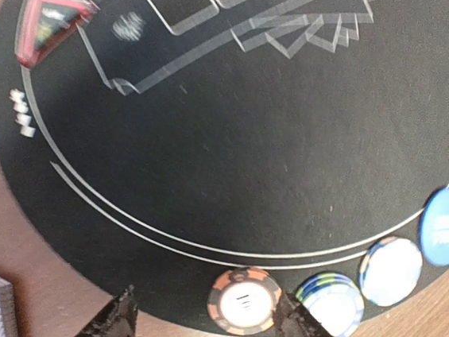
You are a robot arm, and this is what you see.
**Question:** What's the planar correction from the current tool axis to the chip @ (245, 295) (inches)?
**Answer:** 0.8 in right and 1.1 in down

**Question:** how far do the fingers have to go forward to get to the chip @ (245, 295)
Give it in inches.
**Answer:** 1.1 in

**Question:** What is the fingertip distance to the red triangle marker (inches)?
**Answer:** 8.3 in

